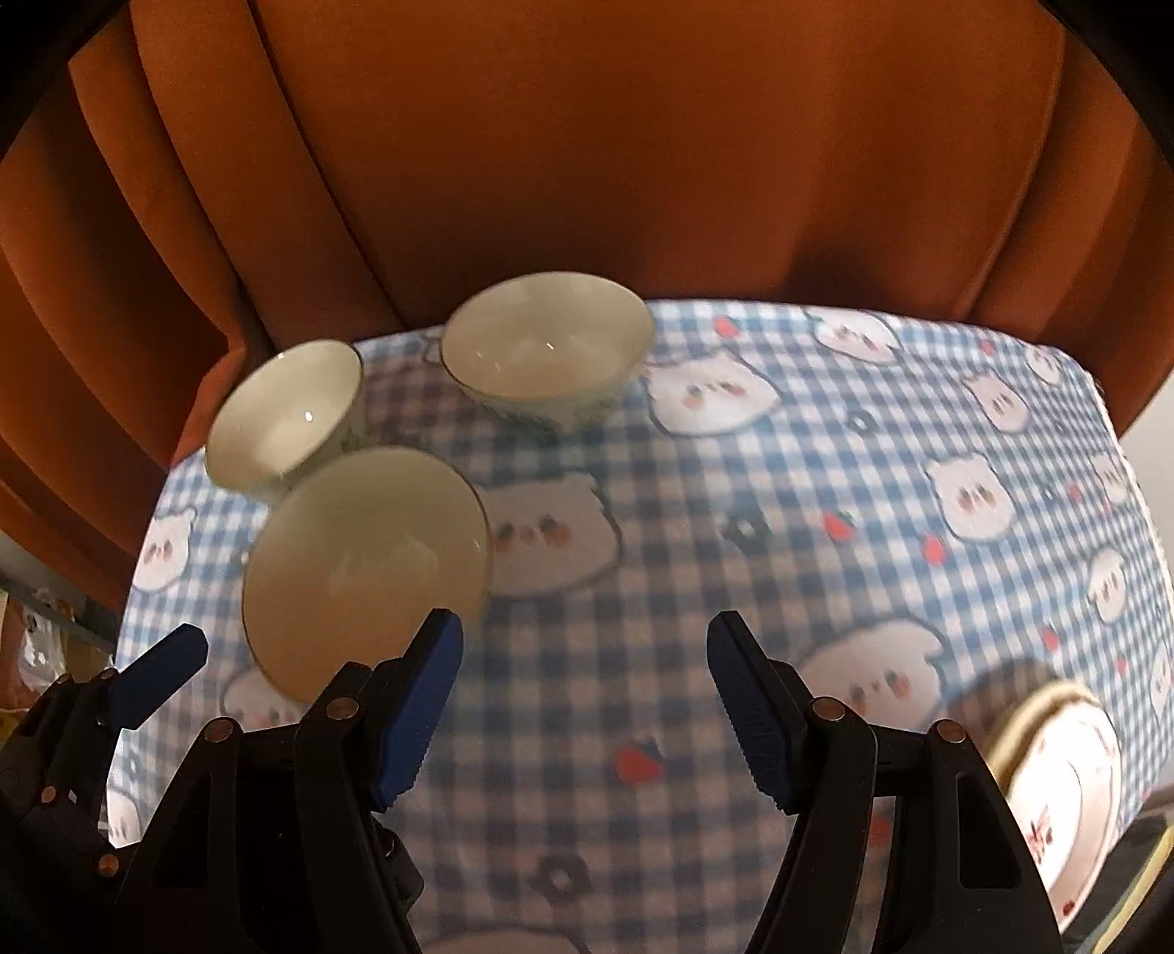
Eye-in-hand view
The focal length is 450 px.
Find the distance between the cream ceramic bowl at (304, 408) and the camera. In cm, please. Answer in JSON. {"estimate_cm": 27.5}
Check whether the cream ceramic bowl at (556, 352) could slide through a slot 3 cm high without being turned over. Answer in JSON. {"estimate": false}
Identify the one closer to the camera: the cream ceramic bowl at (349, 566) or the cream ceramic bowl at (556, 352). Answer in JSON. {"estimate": "cream ceramic bowl at (349, 566)"}
